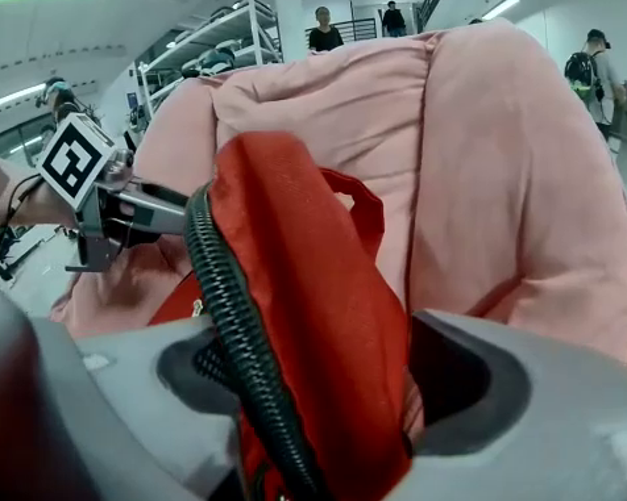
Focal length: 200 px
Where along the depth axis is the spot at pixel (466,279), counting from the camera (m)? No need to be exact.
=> About 0.14 m.
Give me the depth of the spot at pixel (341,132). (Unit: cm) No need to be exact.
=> About 22 cm.
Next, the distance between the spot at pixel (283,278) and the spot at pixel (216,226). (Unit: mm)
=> About 35 mm.
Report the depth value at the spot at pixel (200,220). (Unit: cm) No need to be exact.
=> About 8 cm.
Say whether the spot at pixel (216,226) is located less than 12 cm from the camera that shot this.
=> Yes.
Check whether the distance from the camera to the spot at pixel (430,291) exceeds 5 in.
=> Yes.
